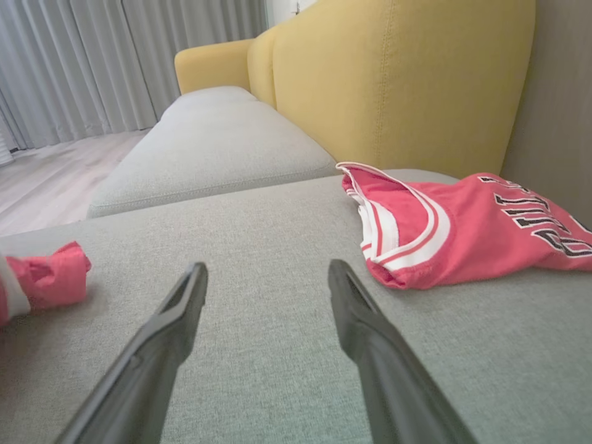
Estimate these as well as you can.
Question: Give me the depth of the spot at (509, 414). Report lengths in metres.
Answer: ~0.162 m

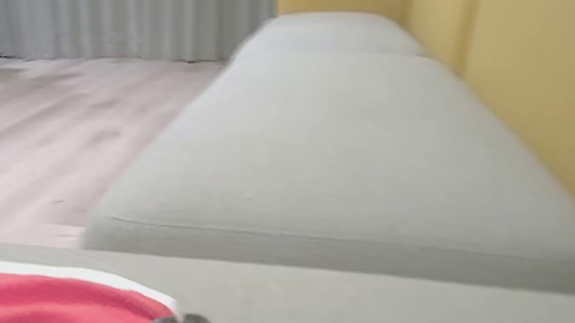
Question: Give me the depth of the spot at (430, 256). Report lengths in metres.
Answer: ~0.544 m

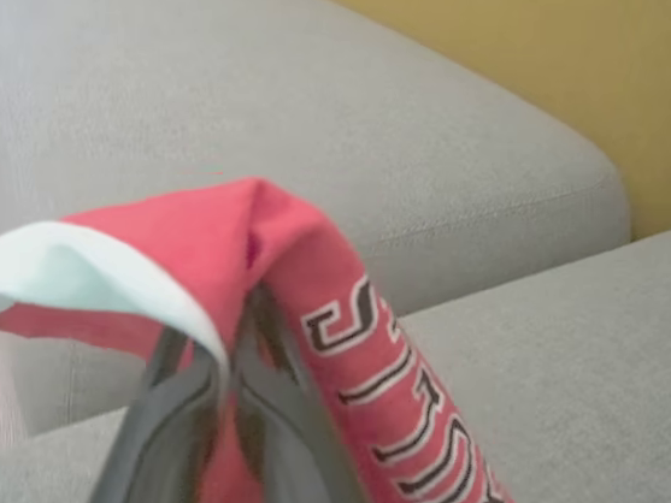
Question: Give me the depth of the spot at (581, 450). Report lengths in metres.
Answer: ~0.275 m

